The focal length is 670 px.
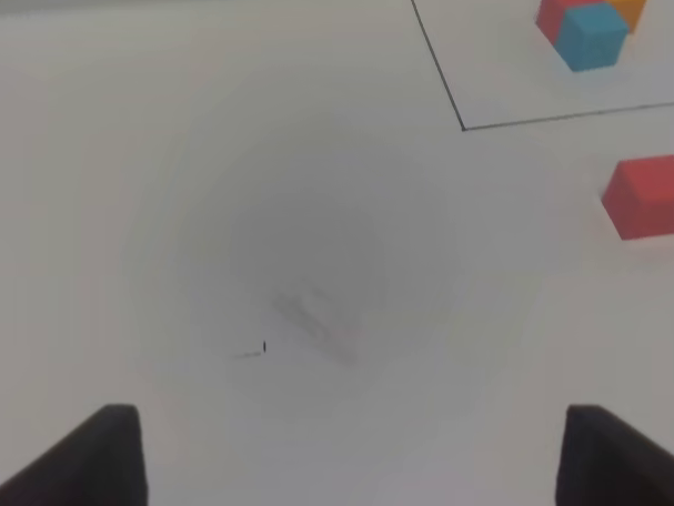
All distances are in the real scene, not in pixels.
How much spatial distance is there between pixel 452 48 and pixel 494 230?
0.21 m

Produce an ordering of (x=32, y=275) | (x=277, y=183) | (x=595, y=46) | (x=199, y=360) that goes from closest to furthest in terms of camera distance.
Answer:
(x=199, y=360)
(x=32, y=275)
(x=277, y=183)
(x=595, y=46)

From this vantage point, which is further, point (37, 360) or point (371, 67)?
point (371, 67)

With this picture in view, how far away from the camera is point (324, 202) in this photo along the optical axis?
1.581ft

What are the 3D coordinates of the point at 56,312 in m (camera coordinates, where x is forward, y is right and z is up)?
(0.427, -0.177, -0.037)

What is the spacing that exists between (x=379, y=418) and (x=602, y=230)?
0.675 feet

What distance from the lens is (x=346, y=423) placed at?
0.37 meters

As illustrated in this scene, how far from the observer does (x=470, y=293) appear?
1.402ft

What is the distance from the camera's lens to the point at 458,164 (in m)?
0.50

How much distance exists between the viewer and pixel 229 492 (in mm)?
351

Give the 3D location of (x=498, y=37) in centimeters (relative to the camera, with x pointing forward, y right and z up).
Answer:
(60.8, 14.3, 19.2)

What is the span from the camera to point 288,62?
58.9 cm

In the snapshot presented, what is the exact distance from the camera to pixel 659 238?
0.45 m

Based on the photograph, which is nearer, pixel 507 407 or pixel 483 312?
pixel 507 407

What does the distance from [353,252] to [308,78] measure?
7.71 inches

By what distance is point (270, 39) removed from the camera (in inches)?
24.09

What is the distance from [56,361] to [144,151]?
7.31 inches

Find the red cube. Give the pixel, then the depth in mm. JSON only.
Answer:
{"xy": [645, 195], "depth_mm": 431}
